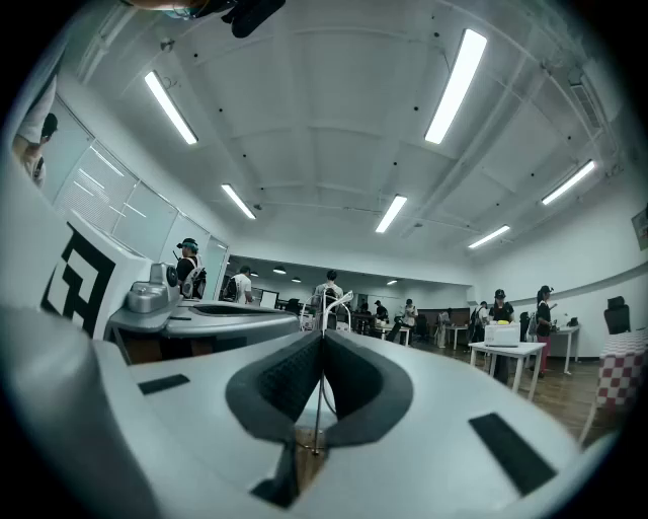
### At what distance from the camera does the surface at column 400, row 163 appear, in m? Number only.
2.277

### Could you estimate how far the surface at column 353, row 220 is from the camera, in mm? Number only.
4299

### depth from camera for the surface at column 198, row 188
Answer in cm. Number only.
302.4

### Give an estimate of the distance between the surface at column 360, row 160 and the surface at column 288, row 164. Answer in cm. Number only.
142.8

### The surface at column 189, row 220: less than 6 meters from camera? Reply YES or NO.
YES

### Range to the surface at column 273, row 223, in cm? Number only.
452.3

